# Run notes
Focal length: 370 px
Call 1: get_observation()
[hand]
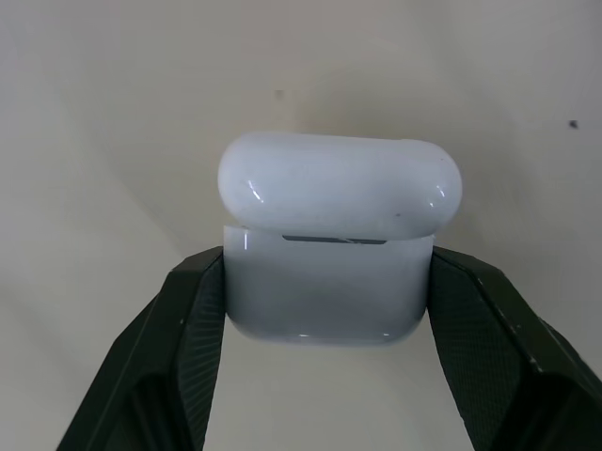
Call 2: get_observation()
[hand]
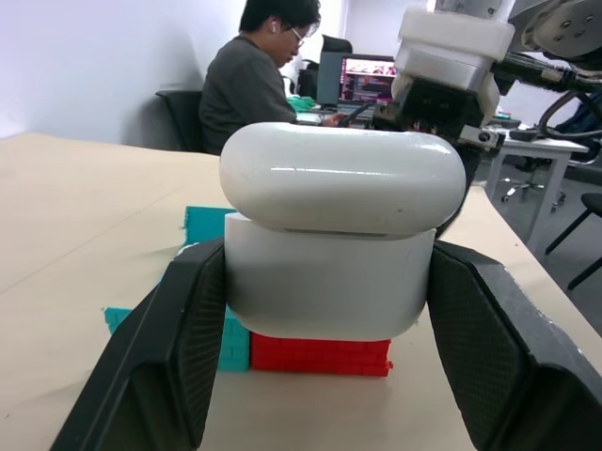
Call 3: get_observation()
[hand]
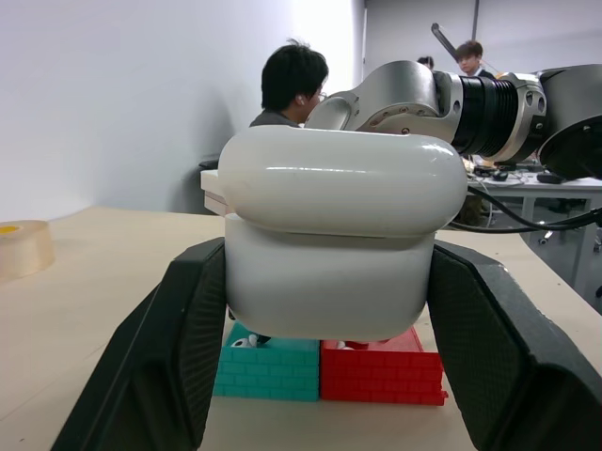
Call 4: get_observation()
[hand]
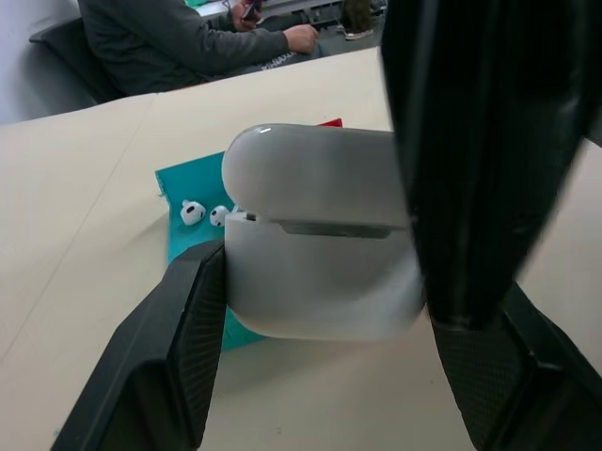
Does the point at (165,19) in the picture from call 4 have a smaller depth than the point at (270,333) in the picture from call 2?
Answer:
No.
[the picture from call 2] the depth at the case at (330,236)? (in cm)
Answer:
8.3
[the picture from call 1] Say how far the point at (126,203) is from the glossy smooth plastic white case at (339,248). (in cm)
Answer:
6.8
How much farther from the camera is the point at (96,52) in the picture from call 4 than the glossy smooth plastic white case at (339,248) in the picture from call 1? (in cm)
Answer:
79.6
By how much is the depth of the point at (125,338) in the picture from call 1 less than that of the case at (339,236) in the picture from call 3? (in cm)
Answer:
2.0
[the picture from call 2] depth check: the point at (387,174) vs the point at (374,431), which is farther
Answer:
point at (374,431)
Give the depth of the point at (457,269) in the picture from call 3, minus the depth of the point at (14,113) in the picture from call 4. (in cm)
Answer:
-71.1
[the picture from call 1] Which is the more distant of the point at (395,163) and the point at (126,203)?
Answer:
point at (126,203)
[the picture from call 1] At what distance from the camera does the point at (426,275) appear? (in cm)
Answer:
8.8
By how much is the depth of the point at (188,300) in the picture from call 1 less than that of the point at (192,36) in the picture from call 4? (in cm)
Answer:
78.9
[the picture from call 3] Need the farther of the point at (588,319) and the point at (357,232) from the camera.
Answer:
point at (588,319)
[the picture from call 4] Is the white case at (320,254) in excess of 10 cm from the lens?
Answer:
No.
